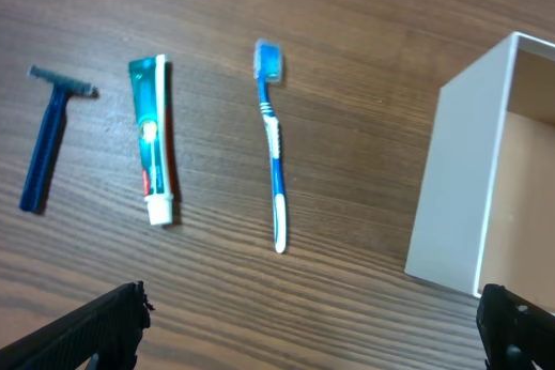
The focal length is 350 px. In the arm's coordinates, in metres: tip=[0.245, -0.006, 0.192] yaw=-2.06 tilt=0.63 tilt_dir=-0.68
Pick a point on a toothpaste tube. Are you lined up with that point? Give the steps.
Toothpaste tube: pixel (148, 68)
Spot straight below the gripper: (277, 255)
Error right in the image ≈ -0.114 m
Error up in the image ≈ 0.155 m
Image right, in the arm's axes = (cos(yaw), sin(yaw)) = (cos(-2.06), sin(-2.06)) = (-0.470, -0.883)
Image up, in the arm's axes = (-sin(yaw), cos(yaw)) = (0.883, -0.470)
Move = error right · image right + error up · image up = -0.114 · (-0.470, -0.883) + 0.155 · (0.883, -0.470) = (0.190, 0.028) m
Target = tip + move = (0.245, -0.006) + (0.190, 0.028) = (0.435, 0.022) m
Length of the move = √(0.190² + 0.028²) = 0.192 m
Lined up (within 0.02 m)? 0.192 ≥ 0.02, so no
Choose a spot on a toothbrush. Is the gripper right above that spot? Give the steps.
Toothbrush: pixel (266, 54)
Spot straight below the gripper: (277, 255)
Error right in the image ≈ -0.014 m
Error up in the image ≈ 0.176 m
Image right, in the arm's axes = (cos(yaw), sin(yaw)) = (cos(-2.06), sin(-2.06)) = (-0.470, -0.883)
Image up, in the arm's axes = (-sin(yaw), cos(yaw)) = (0.883, -0.470)
Move = error right · image right + error up · image up = -0.014 · (-0.470, -0.883) + 0.176 · (0.883, -0.470) = (0.162, -0.070) m
Target = tip + move = (0.245, -0.006) + (0.162, -0.070) = (0.407, -0.076) m
Length of the move = √(0.162² + (-0.070)²) = 0.176 m
Lined up (within 0.02 m)? 0.176 ≥ 0.02, so no
